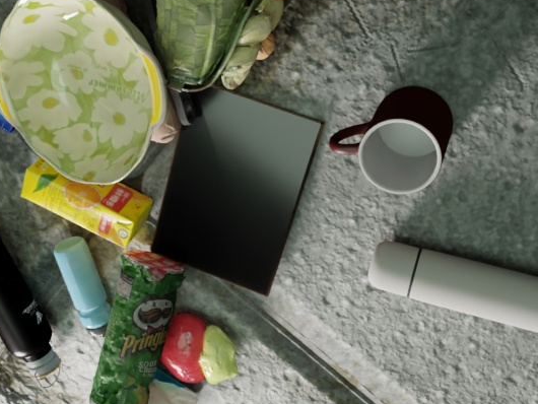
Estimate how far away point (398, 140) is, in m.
0.821
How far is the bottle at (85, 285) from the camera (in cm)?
111.0
